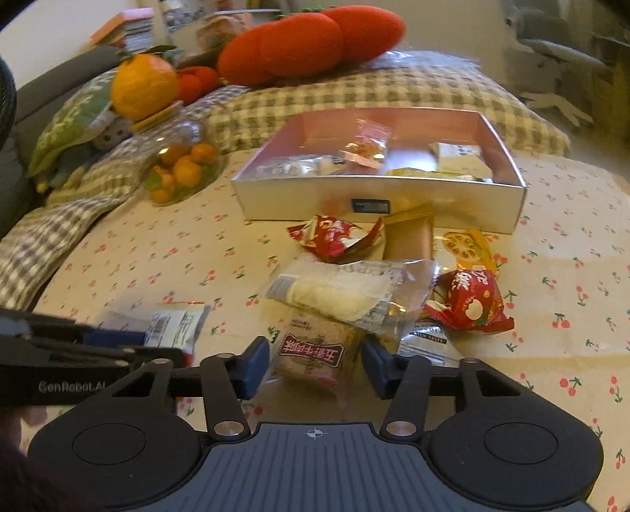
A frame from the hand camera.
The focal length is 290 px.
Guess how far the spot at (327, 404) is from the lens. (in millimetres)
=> 145 millimetres
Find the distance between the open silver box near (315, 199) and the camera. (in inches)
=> 9.4 inches
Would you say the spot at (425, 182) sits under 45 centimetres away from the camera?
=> Yep
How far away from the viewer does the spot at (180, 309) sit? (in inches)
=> 8.4 inches
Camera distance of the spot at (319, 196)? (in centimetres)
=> 23.4 centimetres
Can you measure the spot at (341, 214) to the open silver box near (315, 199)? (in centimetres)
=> 2.6 centimetres
